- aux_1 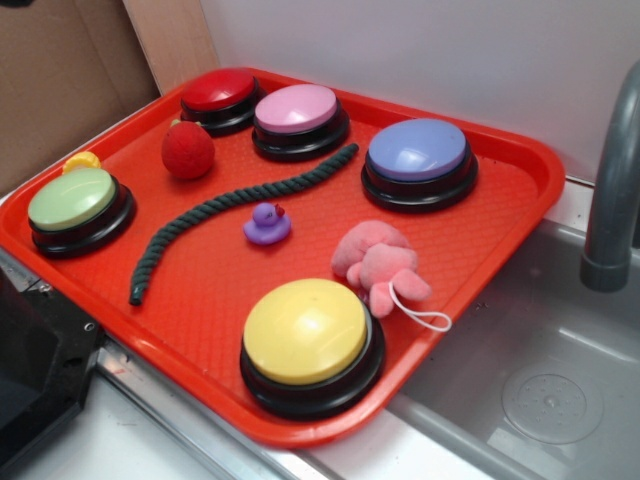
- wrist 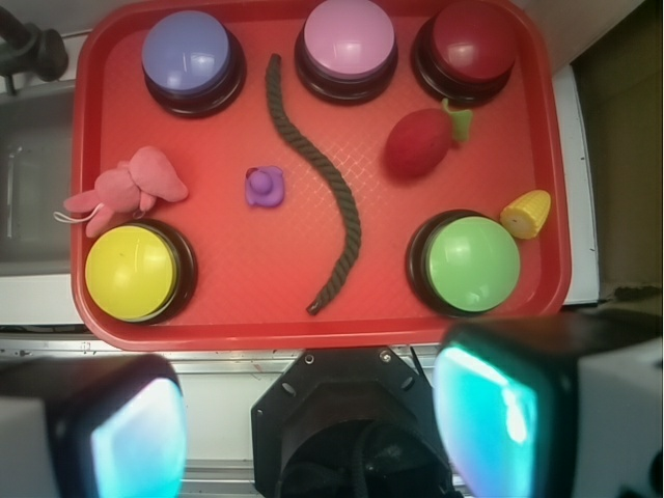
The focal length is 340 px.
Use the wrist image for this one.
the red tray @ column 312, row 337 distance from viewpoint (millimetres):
267
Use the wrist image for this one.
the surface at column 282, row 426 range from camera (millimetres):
251
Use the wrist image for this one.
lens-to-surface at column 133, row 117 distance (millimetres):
286
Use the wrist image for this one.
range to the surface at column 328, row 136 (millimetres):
286
